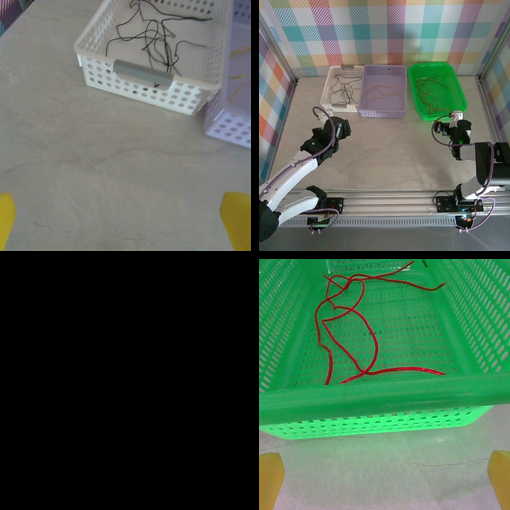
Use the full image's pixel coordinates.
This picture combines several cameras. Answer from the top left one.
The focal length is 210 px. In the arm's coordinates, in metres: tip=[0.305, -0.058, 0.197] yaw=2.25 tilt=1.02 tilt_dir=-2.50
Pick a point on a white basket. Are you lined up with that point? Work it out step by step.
White basket: pixel (135, 90)
Going straight down, the gripper lands at: (106, 236)
Offset right in the picture: about 0.039 m
Offset up in the picture: about 0.197 m
Picture right, in the arm's axes = (cos(yaw), sin(yaw)) = (cos(2.25), sin(2.25)) = (-0.628, 0.778)
Picture up, in the arm's axes = (-sin(yaw), cos(yaw)) = (-0.778, -0.628)
Move = offset right * picture right + offset up * picture up = 0.039 * (-0.628, 0.778) + 0.197 * (-0.778, -0.628) = (-0.178, -0.093) m
Goal = tip + move = (0.305, -0.058) + (-0.178, -0.093) = (0.127, -0.151) m
Length of the move = sqrt((-0.178)^2 + (-0.093)^2) = 0.201 m
Lined up (within 0.02 m)? 0.201 >= 0.02, so no
